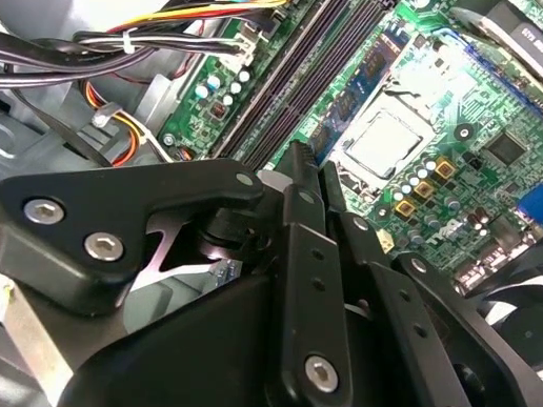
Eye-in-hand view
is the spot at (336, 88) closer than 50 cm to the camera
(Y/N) Y
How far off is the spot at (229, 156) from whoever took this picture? 27.3 cm
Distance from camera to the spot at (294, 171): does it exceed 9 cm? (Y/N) Y
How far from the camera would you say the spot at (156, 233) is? 10.0 cm
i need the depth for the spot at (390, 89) 24.9 cm
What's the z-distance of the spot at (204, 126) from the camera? 27.1 cm
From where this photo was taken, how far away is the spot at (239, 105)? 25.9 cm
